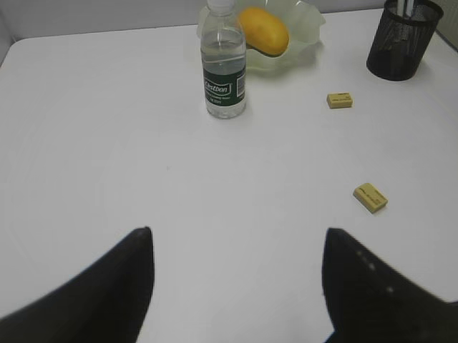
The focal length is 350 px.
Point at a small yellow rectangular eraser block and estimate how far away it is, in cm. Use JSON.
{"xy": [366, 193], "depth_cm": 40.8}
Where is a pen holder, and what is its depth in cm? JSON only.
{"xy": [401, 39], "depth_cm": 52.1}
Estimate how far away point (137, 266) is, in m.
0.103
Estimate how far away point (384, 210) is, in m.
0.405
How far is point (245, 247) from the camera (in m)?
0.376
